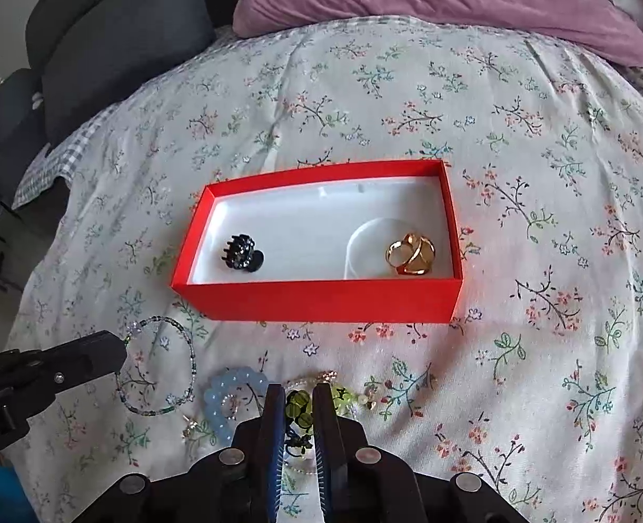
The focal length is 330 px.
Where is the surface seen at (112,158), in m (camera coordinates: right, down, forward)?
(-0.369, -0.203, 0.482)

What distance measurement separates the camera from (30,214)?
0.785 metres

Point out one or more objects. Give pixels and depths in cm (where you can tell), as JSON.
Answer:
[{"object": "beaded bracelet", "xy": [157, 367]}, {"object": "green bead bracelet", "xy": [302, 412]}, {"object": "gold ring", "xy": [412, 255]}, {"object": "pale blue bead bracelet", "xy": [230, 399]}, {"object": "red box", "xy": [325, 301], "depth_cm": 18.8}]

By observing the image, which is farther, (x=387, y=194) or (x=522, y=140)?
(x=522, y=140)

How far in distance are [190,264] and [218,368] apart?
7.7 centimetres

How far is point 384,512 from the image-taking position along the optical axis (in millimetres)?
52

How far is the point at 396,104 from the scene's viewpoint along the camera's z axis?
0.992ft

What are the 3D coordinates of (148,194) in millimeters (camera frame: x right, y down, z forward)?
(-208, -89, 352)

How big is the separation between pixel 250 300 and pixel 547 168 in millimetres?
269

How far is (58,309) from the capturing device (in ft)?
1.040

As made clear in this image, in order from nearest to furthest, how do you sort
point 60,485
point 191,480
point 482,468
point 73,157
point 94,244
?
point 191,480 < point 482,468 < point 60,485 < point 94,244 < point 73,157

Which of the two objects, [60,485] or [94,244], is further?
[94,244]

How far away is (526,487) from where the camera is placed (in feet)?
0.405

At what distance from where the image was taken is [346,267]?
0.198m

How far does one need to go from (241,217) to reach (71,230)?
1.288 feet

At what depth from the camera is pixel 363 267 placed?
19.6cm

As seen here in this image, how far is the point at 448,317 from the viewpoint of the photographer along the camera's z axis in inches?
7.38

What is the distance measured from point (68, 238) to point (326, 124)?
42.9 cm
